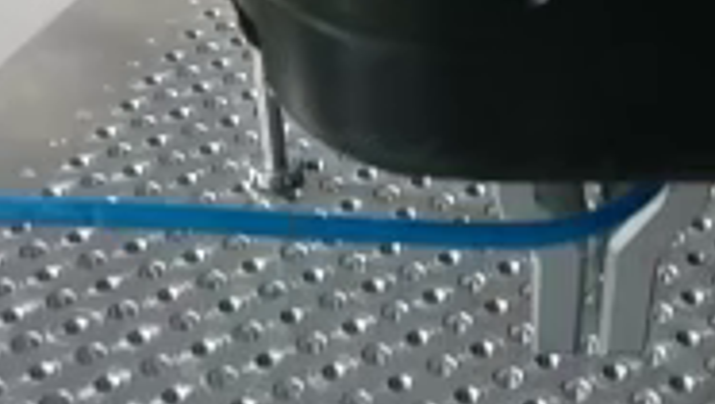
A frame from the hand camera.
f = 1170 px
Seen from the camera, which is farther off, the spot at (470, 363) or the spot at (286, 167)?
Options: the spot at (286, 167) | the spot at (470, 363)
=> the spot at (286, 167)
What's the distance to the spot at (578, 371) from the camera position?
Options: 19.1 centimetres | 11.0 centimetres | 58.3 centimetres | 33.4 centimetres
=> 33.4 centimetres
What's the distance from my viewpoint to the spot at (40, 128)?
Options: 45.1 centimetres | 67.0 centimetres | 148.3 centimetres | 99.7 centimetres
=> 45.1 centimetres
